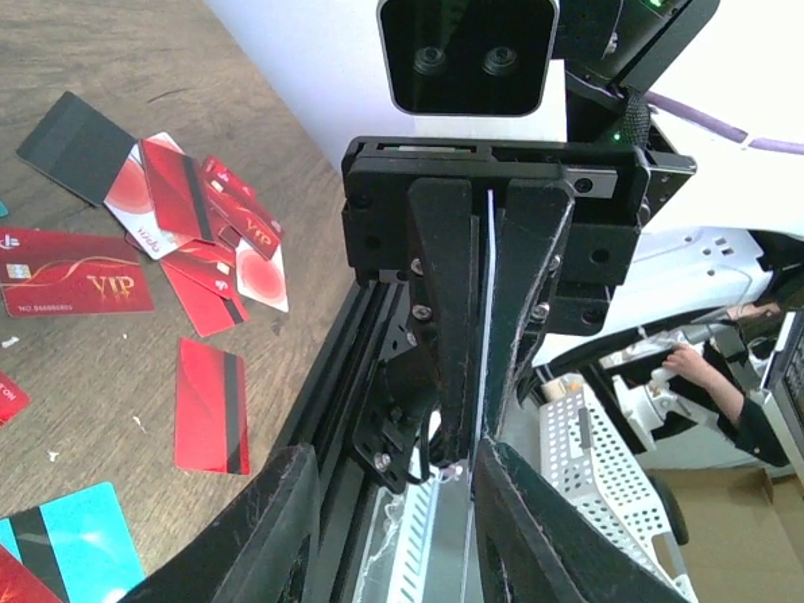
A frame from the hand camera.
Should the operator aim the camera further right or left to frame the red credit card at pixel 54,273 in the middle? left
Would a small leftward step of the gripper, as seen by the wrist camera, shrink its side-to-side gap to the red credit card at pixel 54,273? yes
Reading the image from its top edge downward, does the blue card at pixel 72,541 come after the red credit card at pixel 54,273? yes
